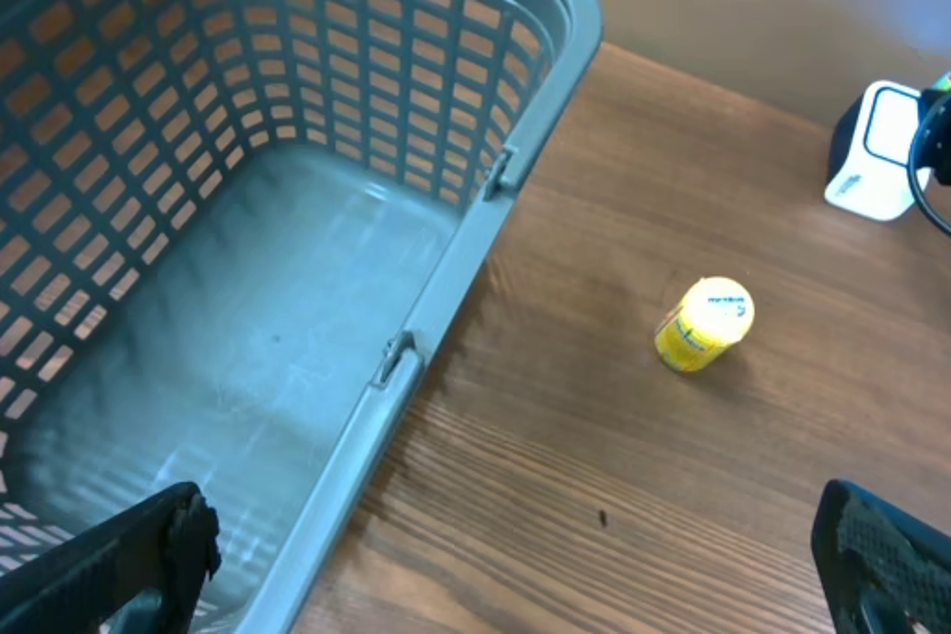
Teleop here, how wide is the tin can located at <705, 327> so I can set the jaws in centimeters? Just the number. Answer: 5.2
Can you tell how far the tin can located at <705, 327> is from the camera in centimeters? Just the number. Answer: 48.3
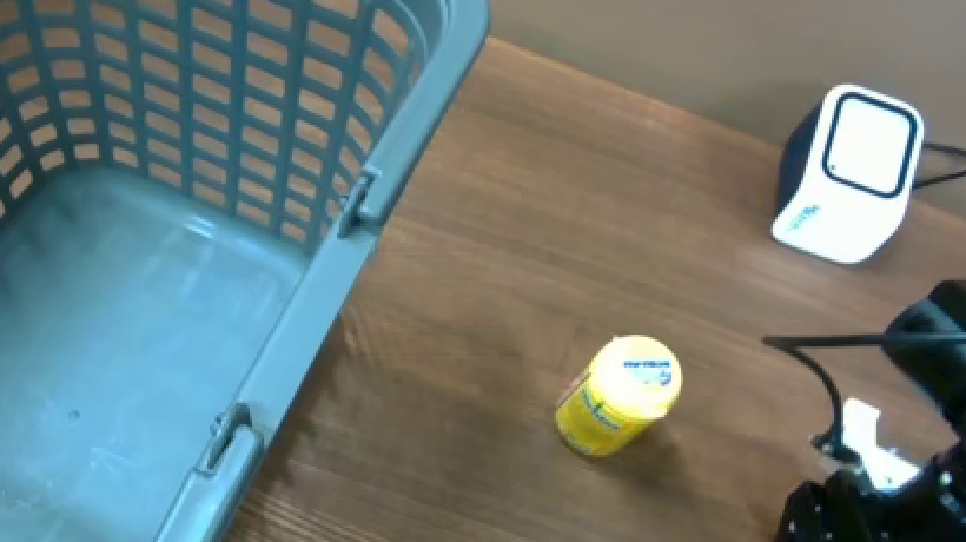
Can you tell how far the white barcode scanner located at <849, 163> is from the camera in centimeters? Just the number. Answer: 63.1
